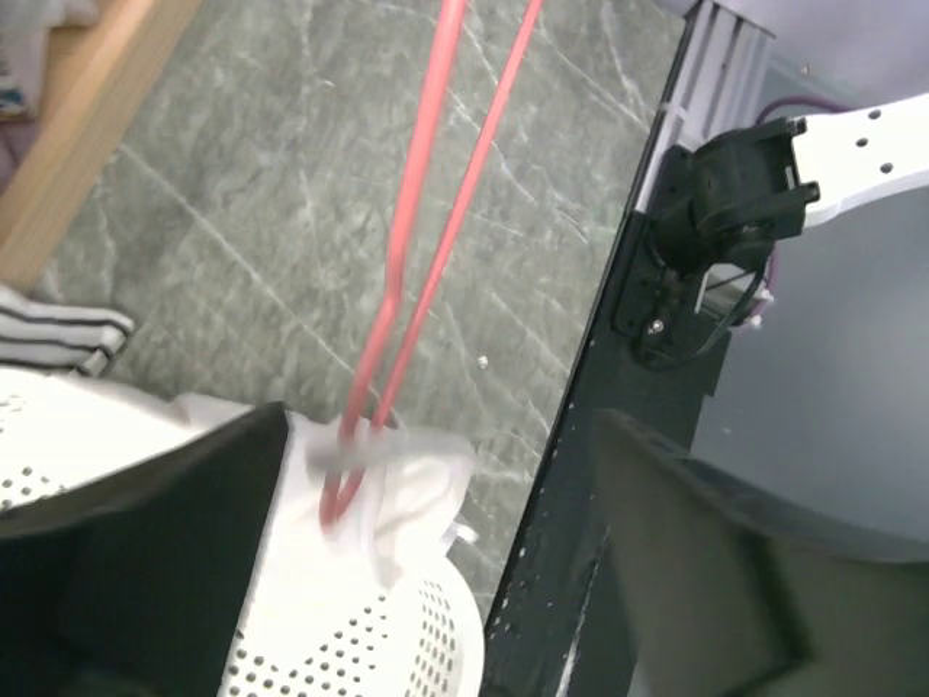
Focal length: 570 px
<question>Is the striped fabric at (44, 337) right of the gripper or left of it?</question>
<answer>left</answer>
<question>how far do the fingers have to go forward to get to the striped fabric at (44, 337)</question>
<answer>approximately 0.152 m</answer>
